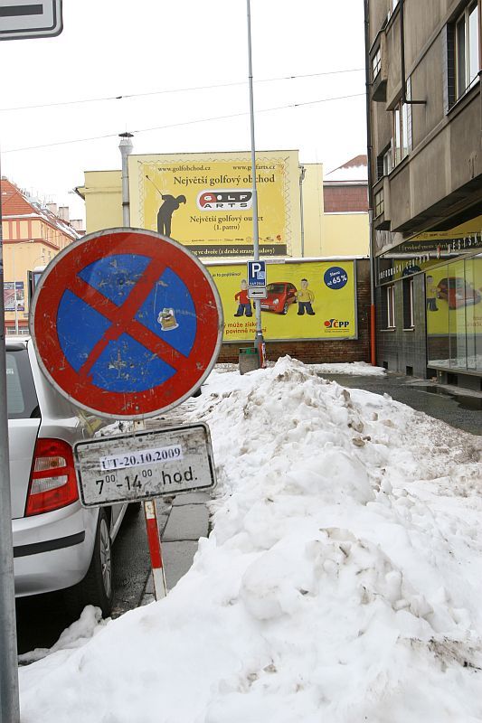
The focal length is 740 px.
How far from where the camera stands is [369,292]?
2516 cm

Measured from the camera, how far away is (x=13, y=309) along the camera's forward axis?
63938 millimetres

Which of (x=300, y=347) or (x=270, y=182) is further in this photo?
(x=270, y=182)

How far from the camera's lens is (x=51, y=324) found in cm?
275

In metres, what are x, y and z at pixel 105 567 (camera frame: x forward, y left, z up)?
(4.04, 0.74, -1.12)

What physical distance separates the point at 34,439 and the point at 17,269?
224ft

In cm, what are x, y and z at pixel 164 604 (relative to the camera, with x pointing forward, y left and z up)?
(302, 31, -99)

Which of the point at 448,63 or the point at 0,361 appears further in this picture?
the point at 448,63

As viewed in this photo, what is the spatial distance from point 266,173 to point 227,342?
1393 centimetres

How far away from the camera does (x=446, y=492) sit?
589cm

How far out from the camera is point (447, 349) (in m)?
15.8

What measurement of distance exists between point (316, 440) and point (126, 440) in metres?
3.64

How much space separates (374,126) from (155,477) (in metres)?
21.3

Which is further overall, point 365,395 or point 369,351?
point 369,351

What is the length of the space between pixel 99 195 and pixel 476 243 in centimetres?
3350

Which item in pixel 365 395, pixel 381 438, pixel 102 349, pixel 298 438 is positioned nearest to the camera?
pixel 102 349

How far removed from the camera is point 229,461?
700cm

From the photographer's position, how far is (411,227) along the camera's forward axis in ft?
54.6

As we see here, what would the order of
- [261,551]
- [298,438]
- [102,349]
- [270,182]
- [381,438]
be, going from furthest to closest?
[270,182] > [381,438] > [298,438] > [261,551] > [102,349]

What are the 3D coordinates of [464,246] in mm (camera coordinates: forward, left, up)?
(14117, -4252, 2195)

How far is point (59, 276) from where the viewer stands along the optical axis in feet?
9.07

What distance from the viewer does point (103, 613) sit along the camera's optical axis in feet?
12.7

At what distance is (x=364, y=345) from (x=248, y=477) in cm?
1951
